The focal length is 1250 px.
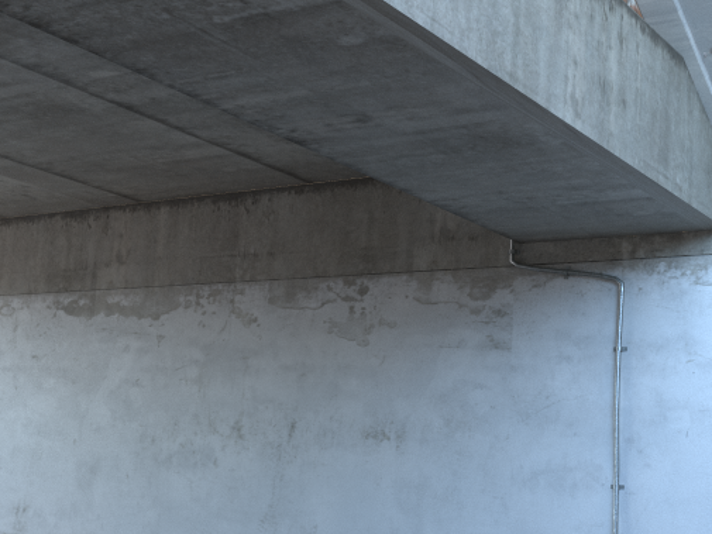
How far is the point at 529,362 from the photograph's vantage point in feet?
22.3

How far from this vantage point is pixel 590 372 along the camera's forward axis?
260 inches

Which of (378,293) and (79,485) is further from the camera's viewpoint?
(79,485)

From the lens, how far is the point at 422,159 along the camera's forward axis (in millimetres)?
5326

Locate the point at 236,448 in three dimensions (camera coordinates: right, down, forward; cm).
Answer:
(-74, 113, 772)

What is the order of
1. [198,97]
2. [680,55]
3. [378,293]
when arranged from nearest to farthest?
[198,97] < [680,55] < [378,293]

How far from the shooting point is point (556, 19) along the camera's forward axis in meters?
4.69

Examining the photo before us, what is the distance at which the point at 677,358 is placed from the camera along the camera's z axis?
20.9 ft

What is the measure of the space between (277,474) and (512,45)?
153 inches

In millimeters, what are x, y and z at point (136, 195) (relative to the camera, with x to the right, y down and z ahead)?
(-1473, -483, 8301)

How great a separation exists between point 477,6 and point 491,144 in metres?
0.99

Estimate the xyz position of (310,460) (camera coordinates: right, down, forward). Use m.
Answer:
(-0.27, 1.15, 7.41)

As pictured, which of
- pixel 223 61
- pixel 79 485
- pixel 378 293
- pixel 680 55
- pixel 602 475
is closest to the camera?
pixel 223 61

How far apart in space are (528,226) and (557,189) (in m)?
0.79

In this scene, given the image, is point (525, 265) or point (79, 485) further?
point (79, 485)

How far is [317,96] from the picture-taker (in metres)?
4.53

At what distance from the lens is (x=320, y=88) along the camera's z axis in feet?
14.6

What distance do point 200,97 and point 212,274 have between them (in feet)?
11.7

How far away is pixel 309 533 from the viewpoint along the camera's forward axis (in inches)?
288

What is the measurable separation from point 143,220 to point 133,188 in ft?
1.39

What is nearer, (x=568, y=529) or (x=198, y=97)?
(x=198, y=97)

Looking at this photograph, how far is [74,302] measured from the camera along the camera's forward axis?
870 cm

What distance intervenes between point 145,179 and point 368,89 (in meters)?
3.70
